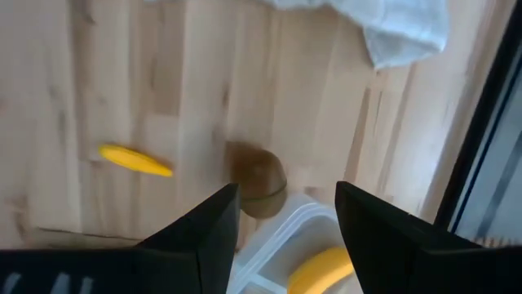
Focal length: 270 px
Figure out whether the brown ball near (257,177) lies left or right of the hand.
left
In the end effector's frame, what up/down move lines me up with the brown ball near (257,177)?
5.0 centimeters down
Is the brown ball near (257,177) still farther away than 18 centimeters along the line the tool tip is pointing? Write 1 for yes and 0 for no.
0
